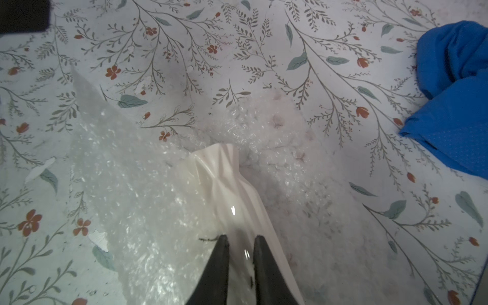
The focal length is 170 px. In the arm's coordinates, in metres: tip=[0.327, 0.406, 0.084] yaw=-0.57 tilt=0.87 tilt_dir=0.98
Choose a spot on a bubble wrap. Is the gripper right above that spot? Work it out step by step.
Bubble wrap: pixel (346, 269)
Going straight down, the gripper lands at: (242, 245)
Gap right in the picture: about 0.093 m
Gap up in the picture: about -0.021 m
Picture right, in the arm's axes = (cos(yaw), sin(yaw)) = (cos(-0.57), sin(-0.57)) = (0.842, -0.540)
Picture up, in the arm's axes = (-sin(yaw), cos(yaw)) = (0.540, 0.842)
Move = gap right * picture right + gap up * picture up = 0.093 * (0.842, -0.540) + (-0.021) * (0.540, 0.842) = (0.067, -0.068) m
Goal = tip + move = (0.327, 0.406) + (0.067, -0.068) = (0.394, 0.338) m
Length of the move = sqrt(0.067^2 + (-0.068)^2) = 0.095 m
Lined up (within 0.02 m)? 0.095 >= 0.02, so no
